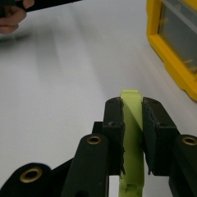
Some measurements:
- Which sits closer to the camera, point (21, 84) or the flat light-green strip located at (132, 107), in this frame?
A: point (21, 84)
B: the flat light-green strip located at (132, 107)
- B
- How much extra depth does point (154, 52) have over point (114, 116)?
A: 24.2cm
B: 64.5cm
C: 39.5cm
- A
- I'd like to know the distance between the flat light-green strip located at (132, 107) and point (154, 52).
A: 36.5cm
B: 51.2cm
C: 26.0cm
- C
